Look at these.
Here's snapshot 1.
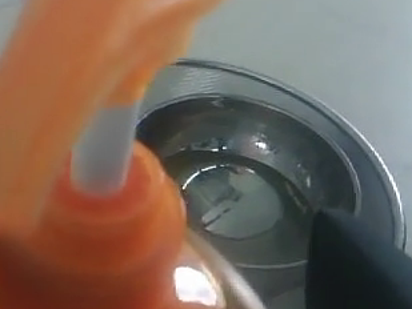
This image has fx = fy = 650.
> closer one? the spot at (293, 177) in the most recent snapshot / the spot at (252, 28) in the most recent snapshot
the spot at (293, 177) in the most recent snapshot
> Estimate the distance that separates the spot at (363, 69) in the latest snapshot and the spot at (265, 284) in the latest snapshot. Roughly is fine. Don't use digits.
thirty-four centimetres
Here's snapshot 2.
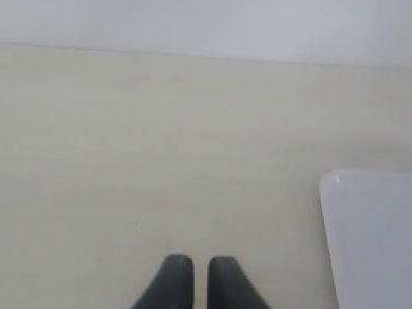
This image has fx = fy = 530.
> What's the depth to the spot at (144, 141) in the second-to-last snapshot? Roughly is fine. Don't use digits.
thirty-nine centimetres
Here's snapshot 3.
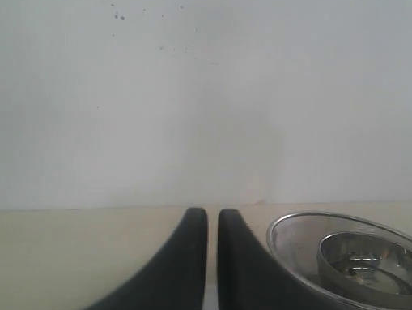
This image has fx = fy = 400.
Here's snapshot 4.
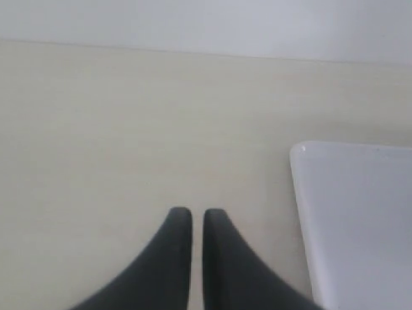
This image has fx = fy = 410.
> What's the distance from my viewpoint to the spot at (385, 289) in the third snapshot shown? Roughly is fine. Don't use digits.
forty-eight centimetres
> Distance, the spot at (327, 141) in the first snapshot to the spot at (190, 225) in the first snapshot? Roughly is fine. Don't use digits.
ten centimetres
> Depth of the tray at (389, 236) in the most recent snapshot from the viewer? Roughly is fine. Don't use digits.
thirty-six centimetres
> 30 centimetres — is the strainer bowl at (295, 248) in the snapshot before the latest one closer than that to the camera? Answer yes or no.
no
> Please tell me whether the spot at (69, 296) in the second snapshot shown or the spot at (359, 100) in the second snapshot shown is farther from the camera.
the spot at (359, 100) in the second snapshot shown
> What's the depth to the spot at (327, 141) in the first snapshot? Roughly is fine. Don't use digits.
forty-one centimetres
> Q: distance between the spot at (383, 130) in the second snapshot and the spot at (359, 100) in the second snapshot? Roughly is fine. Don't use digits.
seven centimetres
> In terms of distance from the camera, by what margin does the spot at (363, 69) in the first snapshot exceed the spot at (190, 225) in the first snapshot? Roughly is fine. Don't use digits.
twenty-three centimetres
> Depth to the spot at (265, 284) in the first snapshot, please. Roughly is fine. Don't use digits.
thirty-three centimetres
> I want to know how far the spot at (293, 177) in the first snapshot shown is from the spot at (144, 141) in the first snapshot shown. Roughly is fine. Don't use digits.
ten centimetres
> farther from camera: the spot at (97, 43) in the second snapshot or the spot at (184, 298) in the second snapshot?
the spot at (97, 43) in the second snapshot
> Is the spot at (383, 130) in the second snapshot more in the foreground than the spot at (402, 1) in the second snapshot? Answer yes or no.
yes
